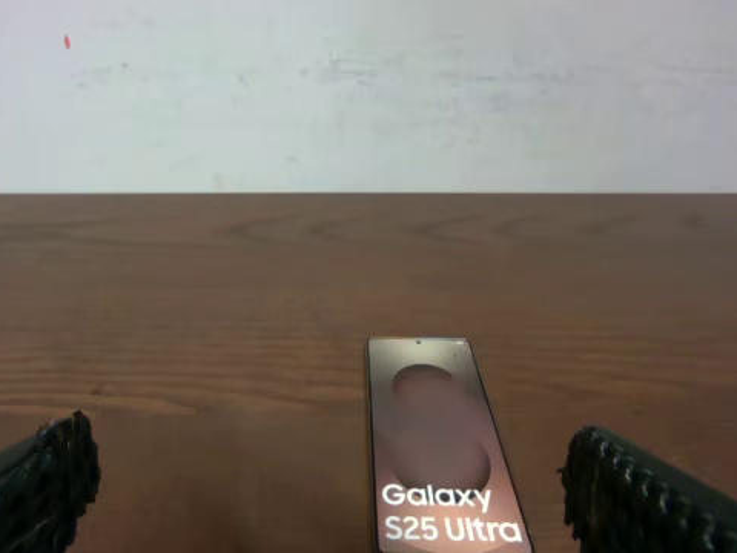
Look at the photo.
Say how far the surface at column 257, row 476 is from the surface at column 137, row 226.

The segment joining the surface at column 257, row 476 and the surface at column 137, row 226 has a length of 33.8 cm.

Measure the surface at column 647, row 469 to the surface at column 449, row 326, straight line.

The straight-line distance between the surface at column 647, row 469 and the surface at column 449, row 326 is 32.8 cm.

farther from camera: the surface at column 137, row 226 or the surface at column 395, row 378?

Checking the surface at column 137, row 226 against the surface at column 395, row 378, the farther from the camera turns out to be the surface at column 137, row 226.

Depth reading at the surface at column 647, row 469?

The image puts the surface at column 647, row 469 at a depth of 7.9 cm.

Find the distance between the surface at column 395, row 378 and the surface at column 251, row 389.

Measured point to point, the surface at column 395, row 378 and the surface at column 251, row 389 are 9.7 cm apart.

distance camera the surface at column 251, row 389

The surface at column 251, row 389 appears at a camera distance of 33.0 cm.

